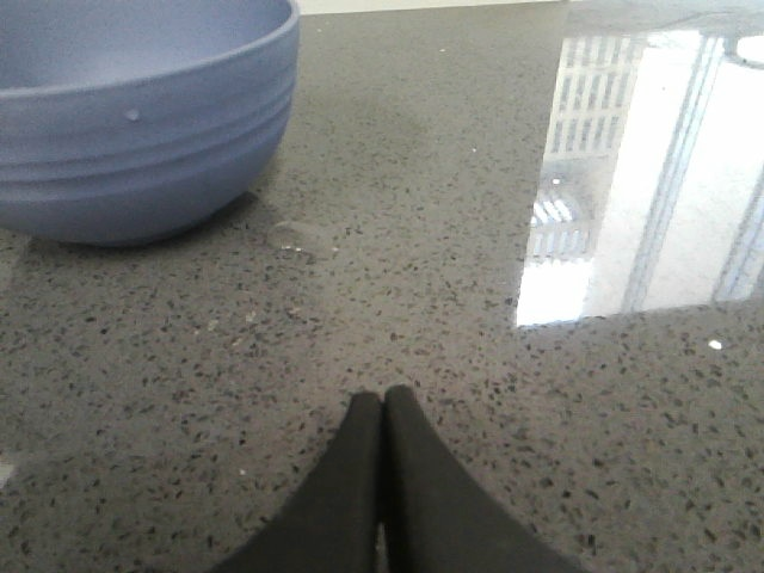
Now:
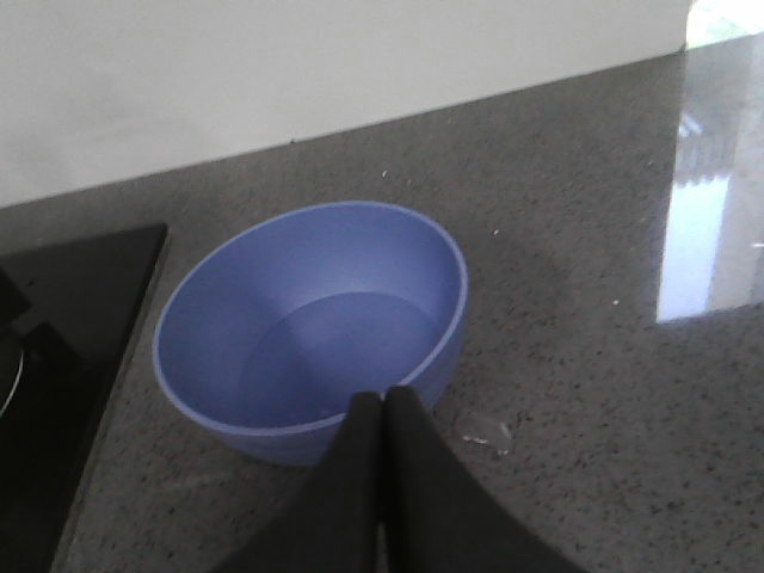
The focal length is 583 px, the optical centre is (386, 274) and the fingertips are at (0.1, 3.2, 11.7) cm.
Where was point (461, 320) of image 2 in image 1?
[282, 36]
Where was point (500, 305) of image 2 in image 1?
[349, 147]
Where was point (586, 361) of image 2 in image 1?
[434, 190]
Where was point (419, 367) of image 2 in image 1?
[207, 59]
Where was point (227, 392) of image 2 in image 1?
out of view
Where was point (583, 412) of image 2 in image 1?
[422, 228]
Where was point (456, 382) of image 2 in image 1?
[280, 202]
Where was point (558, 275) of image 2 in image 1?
[416, 129]
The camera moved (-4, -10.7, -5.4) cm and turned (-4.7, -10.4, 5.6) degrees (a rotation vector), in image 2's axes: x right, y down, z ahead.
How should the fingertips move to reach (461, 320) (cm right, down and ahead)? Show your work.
Same point in image 1: (282, 36)
Lens distortion: small
Corrected for the turn = (282, 36) rotated by (4.7, 10.4, -5.6) degrees = (362, -10)
Disparity in y = -10 - 320 = -330 px
Pixels from centre = -10 - 274 = -284 px
Depth = (focal length · move down - pixels from centre · move ahead) / disparity = (583 · (-10.7) - (-284) · (-5.4)) / (-330) = (-6238.1 - 1533.6) / (-330) = -7771.7 / (-330) = 23.6 cm
Right of the camera = (x - centre x) · depth / focal length = (461 - 386) · 23.6 / 583 = 3.0 cm
Down from the camera = (y - centre y) · depth / focal length = (320 - 274) · 23.6 / 583 = 1.9 cm
Offset = (right, down, depth) - fingertips = (3.0, 1.9, 23.6) - (0.1, 3.2, 11.7) = (2.9, -1.3, 11.9) cm
If I closed now, would that point be between the fingertips? no
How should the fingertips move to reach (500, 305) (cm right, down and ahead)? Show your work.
Same point in image 1: (349, 147)
Lens distortion: small
Corrected for the turn = (349, 147) rotated by (4.7, 10.4, -5.6) degrees = (440, 94)
Disparity in y = 94 - 305 = -211 px
Pixels from centre = 94 - 274 = -180 px
Depth = (focal length · move down - pixels from centre · move ahead) / disparity = (583 · (-10.7) - (-180) · (-5.4)) / (-211) = (-6238.1 - 972) / (-211) = -7210.1 / (-211) = 34.2 cm
Right of the camera = (x - centre x) · depth / focal length = (500 - 386) · 34.2 / 583 = 6.7 cm
Down from the camera = (y - centre y) · depth / focal length = (305 - 274) · 34.2 / 583 = 1.8 cm
Offset = (right, down, depth) - fingertips = (6.7, 1.8, 34.2) - (0.1, 3.2, 11.7) = (6.6, -1.4, 22.5) cm
If I closed now, would that point be between the fingertips? no
